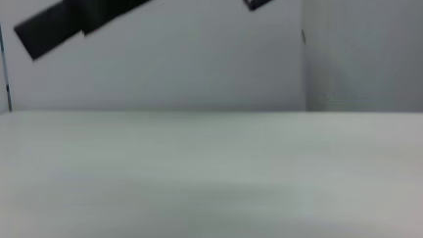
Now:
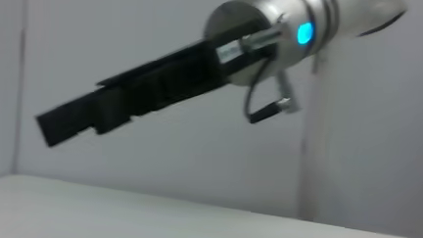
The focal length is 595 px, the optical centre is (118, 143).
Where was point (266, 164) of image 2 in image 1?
[266, 59]
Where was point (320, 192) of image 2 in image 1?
[325, 80]
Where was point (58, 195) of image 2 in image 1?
[56, 125]
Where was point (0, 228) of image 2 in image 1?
[1, 166]
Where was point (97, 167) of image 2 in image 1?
[92, 92]
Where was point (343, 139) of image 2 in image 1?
[343, 20]
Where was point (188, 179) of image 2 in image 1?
[187, 89]
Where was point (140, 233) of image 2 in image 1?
[144, 149]
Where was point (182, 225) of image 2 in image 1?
[187, 135]
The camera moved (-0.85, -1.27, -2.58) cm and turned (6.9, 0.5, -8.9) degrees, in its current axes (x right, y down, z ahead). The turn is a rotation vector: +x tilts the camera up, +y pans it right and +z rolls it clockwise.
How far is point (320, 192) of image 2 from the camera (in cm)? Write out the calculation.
In image 1: (325, 80)
Lens distortion: small
Corrected for the turn = (325, 80) rotated by (-6.9, -0.5, 8.9) degrees = (320, 184)
Parallax in y = 184 − 192 = -8 px, too small to triangulate
Depth ≈ 75.1 cm
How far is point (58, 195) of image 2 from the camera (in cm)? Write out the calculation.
In image 1: (56, 125)
Lens distortion: small
Corrected for the turn = (56, 125) rotated by (-6.9, -0.5, 8.9) degrees = (49, 187)
Parallax in x = 49 − 58 = -9 px, too small to triangulate
Depth ≈ 75.2 cm
